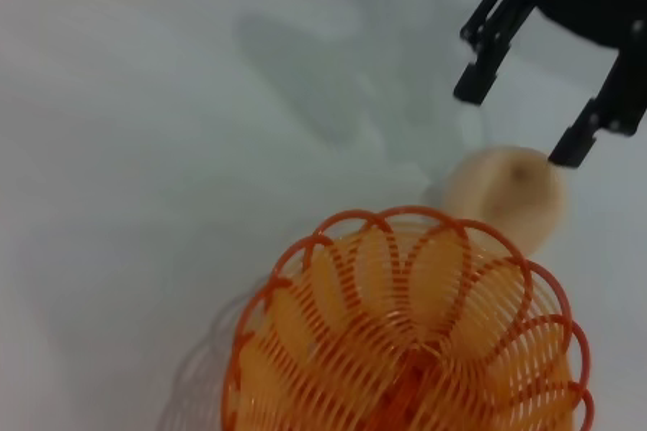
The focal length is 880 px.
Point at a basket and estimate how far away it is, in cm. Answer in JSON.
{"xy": [402, 397], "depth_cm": 35.3}
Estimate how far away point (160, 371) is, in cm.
34.6
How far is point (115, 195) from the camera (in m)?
0.398
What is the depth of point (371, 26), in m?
0.552
